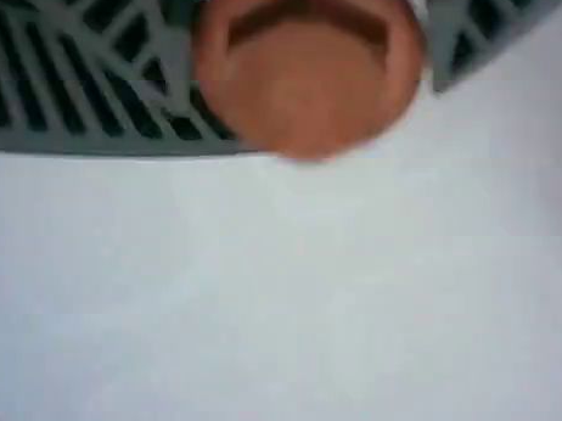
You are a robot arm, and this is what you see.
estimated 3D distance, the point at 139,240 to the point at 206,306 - 0.040 metres
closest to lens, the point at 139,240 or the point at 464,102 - the point at 139,240
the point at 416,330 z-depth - 0.248 metres
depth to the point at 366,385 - 0.235 metres
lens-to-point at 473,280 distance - 0.263 metres
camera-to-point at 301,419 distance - 0.224 metres
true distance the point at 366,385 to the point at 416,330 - 0.034 metres
